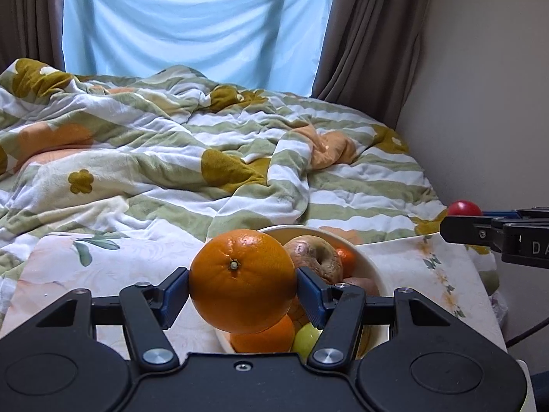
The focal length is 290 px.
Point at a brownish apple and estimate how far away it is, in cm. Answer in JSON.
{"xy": [315, 258], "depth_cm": 26.1}
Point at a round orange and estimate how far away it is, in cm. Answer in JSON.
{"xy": [242, 281], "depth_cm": 11.8}
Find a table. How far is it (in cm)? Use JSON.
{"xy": [152, 258], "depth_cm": 31.0}
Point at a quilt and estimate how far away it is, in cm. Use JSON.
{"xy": [165, 153], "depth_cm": 68.2}
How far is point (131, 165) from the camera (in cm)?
63.5
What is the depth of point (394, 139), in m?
0.994
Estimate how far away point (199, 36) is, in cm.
116.7
